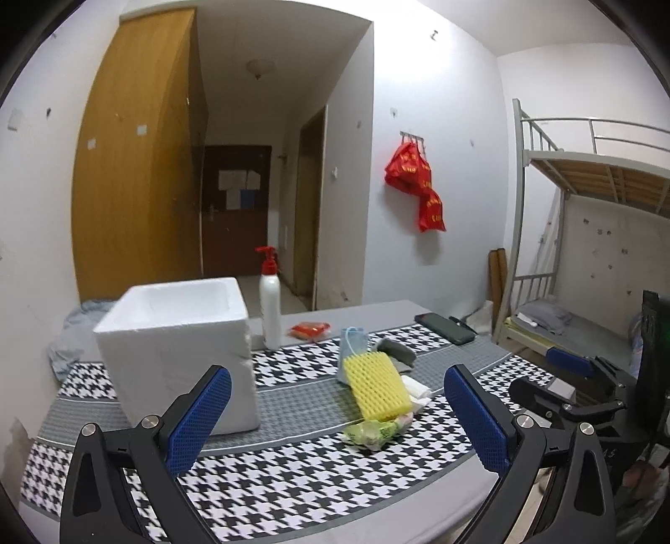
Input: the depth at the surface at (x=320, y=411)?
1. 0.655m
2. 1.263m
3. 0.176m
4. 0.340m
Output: 4.
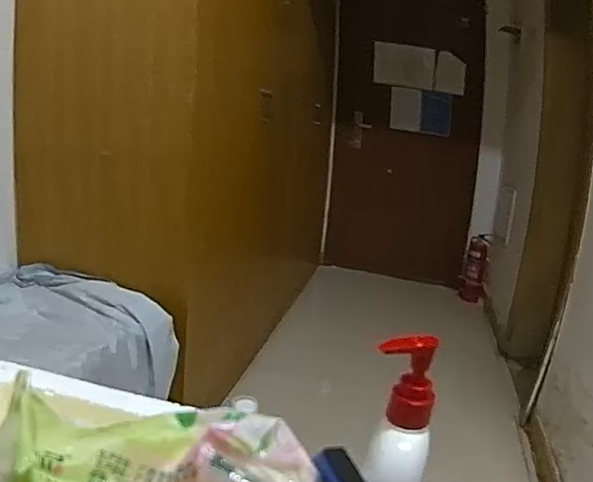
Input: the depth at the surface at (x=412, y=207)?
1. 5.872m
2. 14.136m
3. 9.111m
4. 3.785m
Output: 4.
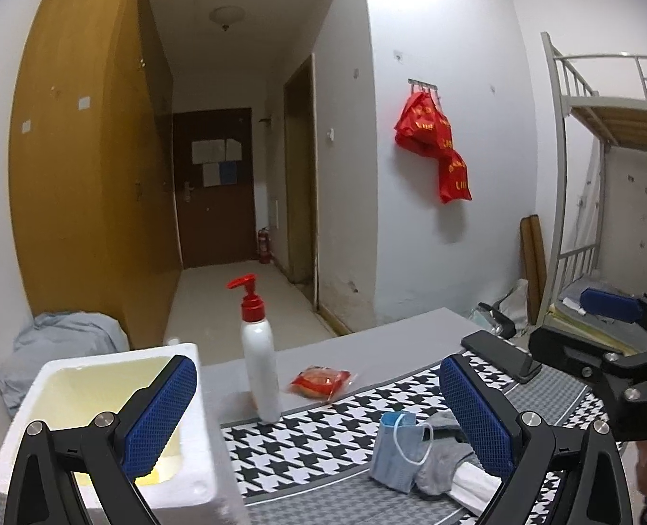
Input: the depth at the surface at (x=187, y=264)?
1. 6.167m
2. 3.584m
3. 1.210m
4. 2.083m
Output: 2.
